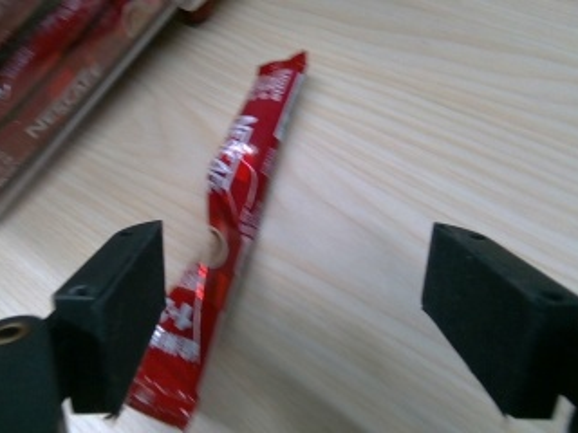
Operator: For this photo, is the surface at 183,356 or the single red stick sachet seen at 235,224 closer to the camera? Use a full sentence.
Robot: When the surface at 183,356 and the single red stick sachet seen at 235,224 are compared by distance to the camera, the closer is the surface at 183,356.
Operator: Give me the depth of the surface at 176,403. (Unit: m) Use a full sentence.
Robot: The estimated depth of the surface at 176,403 from the camera is 0.102 metres.
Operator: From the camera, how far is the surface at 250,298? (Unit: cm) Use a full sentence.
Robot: The range from the camera to the surface at 250,298 is 13.4 centimetres.
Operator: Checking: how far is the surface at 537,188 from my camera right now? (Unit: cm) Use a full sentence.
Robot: The distance between the lens and the surface at 537,188 is 15.5 centimetres.
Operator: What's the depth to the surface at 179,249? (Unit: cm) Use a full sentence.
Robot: From where the picture was taken, the surface at 179,249 is about 14.2 centimetres away.
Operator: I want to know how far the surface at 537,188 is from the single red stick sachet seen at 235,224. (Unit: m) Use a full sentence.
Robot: The distance from the surface at 537,188 to the single red stick sachet seen at 235,224 is 0.114 metres.
